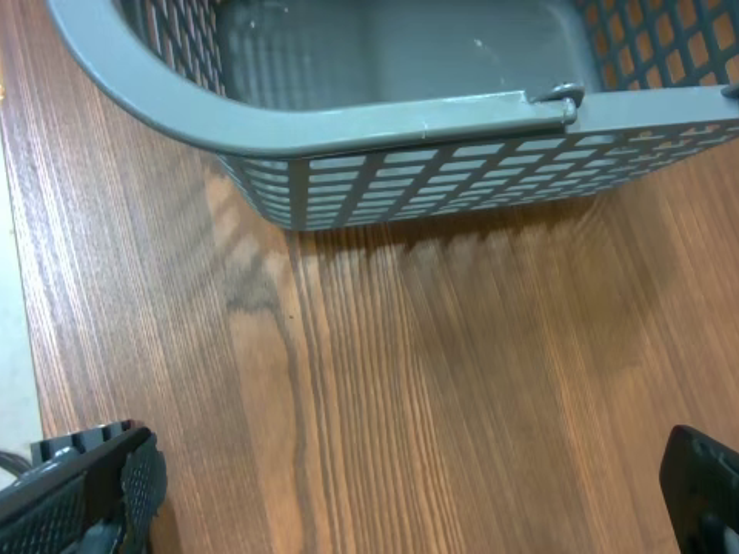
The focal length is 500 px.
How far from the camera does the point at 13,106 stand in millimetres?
435

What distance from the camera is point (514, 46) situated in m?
0.50

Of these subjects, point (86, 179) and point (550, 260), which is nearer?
point (86, 179)

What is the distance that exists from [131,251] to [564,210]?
0.40 meters

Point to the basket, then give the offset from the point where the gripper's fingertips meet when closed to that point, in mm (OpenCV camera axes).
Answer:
[428, 139], offset (14, -83, 80)

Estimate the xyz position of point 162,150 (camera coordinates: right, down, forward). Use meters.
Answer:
(-0.177, -0.109, 0.446)

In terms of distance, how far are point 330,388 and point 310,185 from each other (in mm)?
212

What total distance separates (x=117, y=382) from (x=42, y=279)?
10.1 centimetres

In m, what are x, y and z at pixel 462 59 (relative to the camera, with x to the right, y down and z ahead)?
(0.093, -0.216, 0.489)

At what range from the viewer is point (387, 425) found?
0.43 meters

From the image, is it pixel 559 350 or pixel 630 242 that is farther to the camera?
pixel 630 242

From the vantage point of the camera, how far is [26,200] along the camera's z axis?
423mm

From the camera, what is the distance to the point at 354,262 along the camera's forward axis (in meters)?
0.45

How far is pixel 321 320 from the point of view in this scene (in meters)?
0.44

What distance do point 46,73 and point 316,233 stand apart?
0.26m

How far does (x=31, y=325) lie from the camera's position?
0.41 metres

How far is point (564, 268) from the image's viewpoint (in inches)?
18.94

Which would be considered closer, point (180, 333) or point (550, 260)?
point (180, 333)
